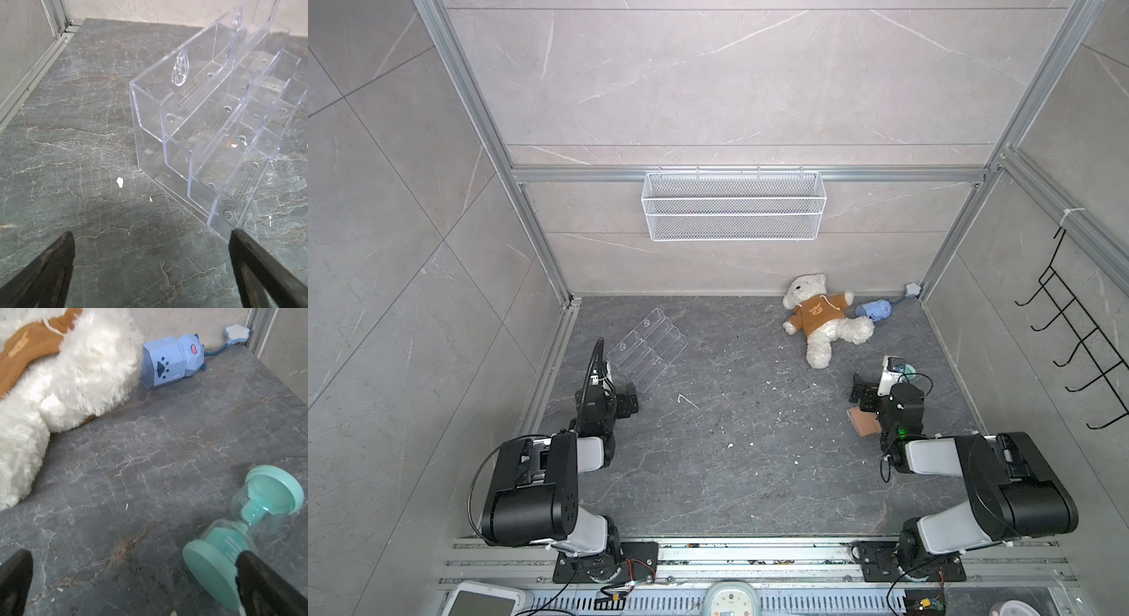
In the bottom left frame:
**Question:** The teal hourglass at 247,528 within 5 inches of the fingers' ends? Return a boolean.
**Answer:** true

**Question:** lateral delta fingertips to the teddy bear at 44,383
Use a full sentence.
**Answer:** The left/right displacement of the teddy bear at 44,383 relative to the tool tip is 3.5 inches to the left.

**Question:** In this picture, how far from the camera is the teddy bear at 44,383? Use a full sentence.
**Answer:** In camera coordinates, the teddy bear at 44,383 has a depth of 8.2 inches.

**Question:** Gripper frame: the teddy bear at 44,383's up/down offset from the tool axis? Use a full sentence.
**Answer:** The up/down offset of the teddy bear at 44,383 from the tool axis, in the gripper's frame, is 1.6 inches up.

